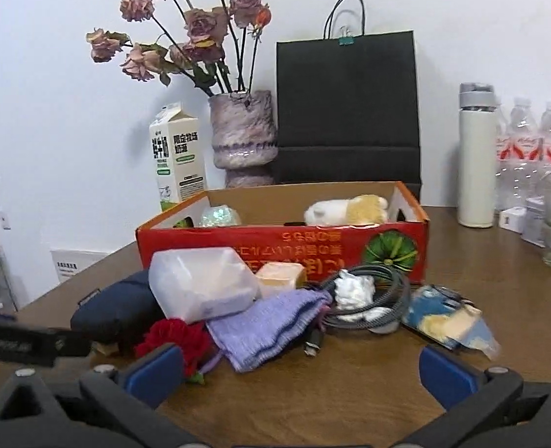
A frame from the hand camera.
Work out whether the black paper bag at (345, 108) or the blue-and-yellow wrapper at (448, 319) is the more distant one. Of the black paper bag at (345, 108) and the blue-and-yellow wrapper at (448, 319), the camera is farther from the black paper bag.
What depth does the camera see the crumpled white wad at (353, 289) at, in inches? The camera is separated from the crumpled white wad at (353, 289) by 11.9in.
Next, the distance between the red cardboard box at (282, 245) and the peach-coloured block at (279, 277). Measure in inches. The real-world distance between the red cardboard box at (282, 245) and the peach-coloured block at (279, 277) is approximately 1.8in.
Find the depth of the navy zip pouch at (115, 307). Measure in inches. Seen from the camera, the navy zip pouch at (115, 307) lies at a depth of 11.3in.
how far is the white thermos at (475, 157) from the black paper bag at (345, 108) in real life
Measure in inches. Measured point to point, the black paper bag at (345, 108) and the white thermos at (475, 157) are 8.9in apart.
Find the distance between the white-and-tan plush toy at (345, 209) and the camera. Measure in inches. In camera coordinates, the white-and-tan plush toy at (345, 209) has a depth of 20.0in.
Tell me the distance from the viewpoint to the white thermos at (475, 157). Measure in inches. Along the camera's viewing axis, the white thermos at (475, 157) is 19.4in out.
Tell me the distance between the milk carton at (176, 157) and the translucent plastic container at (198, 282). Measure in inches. The distance separating the milk carton at (176, 157) and the translucent plastic container at (198, 282) is roughly 15.5in.
